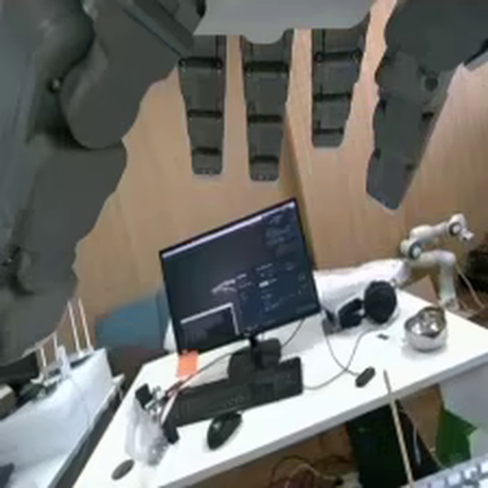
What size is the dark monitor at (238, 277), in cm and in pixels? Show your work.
Actual span ~ 52.5 cm
Endpoints: (168, 297), (307, 259)
Apparent span = sqrt((307 - 168)**2 + (297 - 259)**2) = 144 px
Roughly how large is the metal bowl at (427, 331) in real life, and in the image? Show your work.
Actual span ~ 11.1 cm
Endpoints: (427, 308), (427, 349)
Apparent span = 349 - 308 = 41 px
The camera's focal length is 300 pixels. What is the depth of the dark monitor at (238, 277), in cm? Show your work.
Distance from the camera = focal length * actual span / apparent span = 300 * 52.5 / 144 = 109.4 cm
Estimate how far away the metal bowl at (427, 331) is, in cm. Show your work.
Distance from the camera = focal length * actual span / apparent span = 300 * 11.1 / 41 = 81.2 cm
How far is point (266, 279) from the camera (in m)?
1.086
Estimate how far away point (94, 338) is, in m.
2.798
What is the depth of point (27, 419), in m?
0.981
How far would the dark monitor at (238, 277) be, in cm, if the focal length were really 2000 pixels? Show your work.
Distance from the camera = focal length * actual span / apparent span = 2000 * 52.5 / 144 = 729.2 cm
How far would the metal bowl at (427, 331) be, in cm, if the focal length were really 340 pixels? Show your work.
Distance from the camera = focal length * actual span / apparent span = 340 * 11.1 / 41 = 92.0 cm
